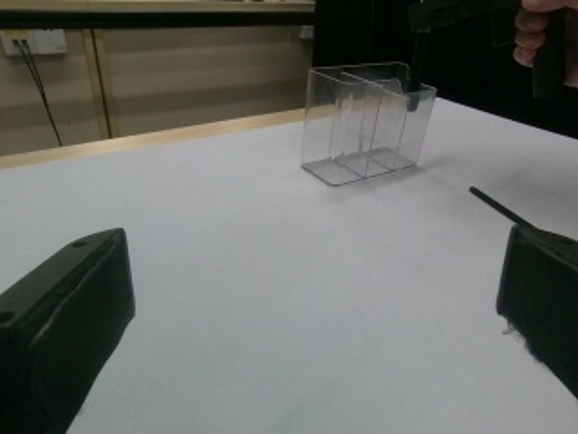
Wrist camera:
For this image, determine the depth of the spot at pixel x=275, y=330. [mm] Roughly 228 millimetres
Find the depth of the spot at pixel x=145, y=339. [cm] Roughly 21.4 centimetres
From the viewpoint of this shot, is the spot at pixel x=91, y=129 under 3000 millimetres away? Yes
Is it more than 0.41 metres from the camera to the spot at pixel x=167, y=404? No
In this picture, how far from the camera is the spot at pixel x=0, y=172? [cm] Roughly 36.2 centimetres
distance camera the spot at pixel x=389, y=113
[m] Roughly 0.375 metres
